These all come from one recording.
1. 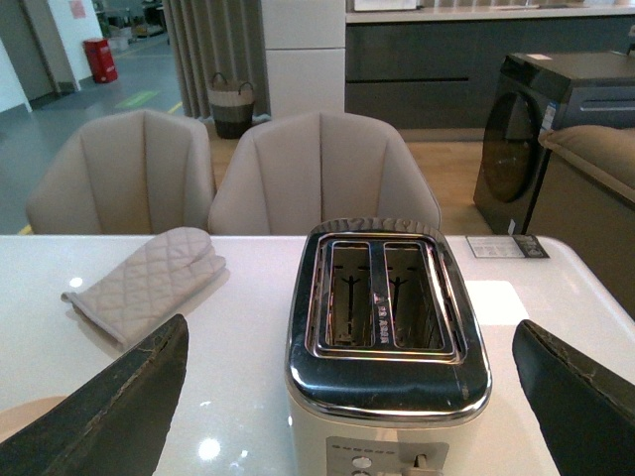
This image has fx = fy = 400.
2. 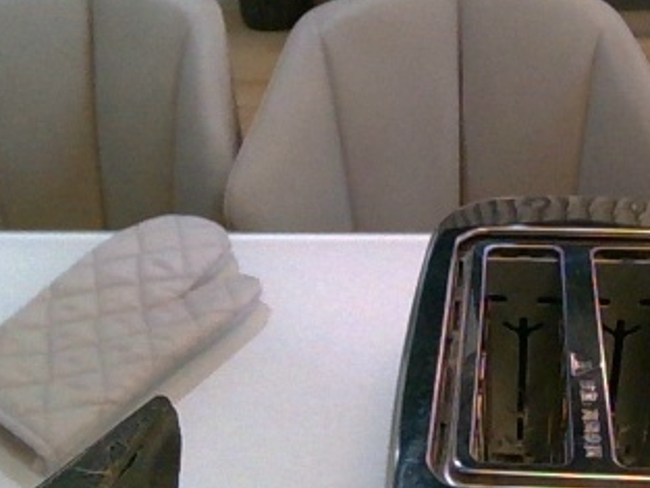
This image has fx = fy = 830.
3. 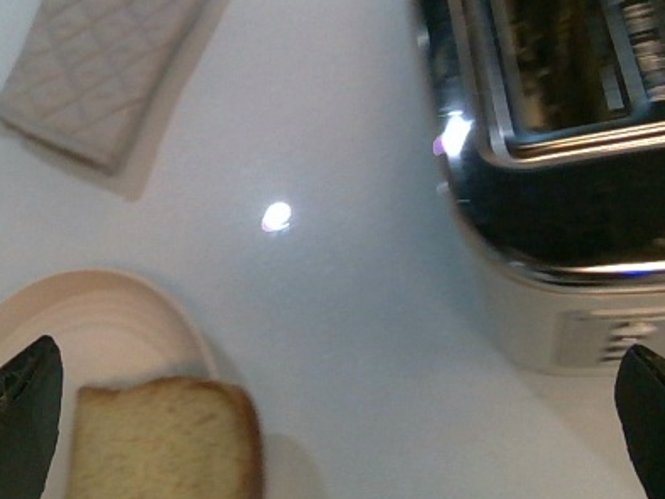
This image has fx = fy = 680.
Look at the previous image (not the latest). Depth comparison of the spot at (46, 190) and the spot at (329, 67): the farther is the spot at (46, 190).
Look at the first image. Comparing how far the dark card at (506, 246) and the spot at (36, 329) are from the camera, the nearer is the spot at (36, 329).
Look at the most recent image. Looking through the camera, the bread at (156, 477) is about thirty-six centimetres away.
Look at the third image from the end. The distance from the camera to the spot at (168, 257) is sixty-seven centimetres.
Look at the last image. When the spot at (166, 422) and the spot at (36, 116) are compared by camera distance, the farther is the spot at (36, 116).
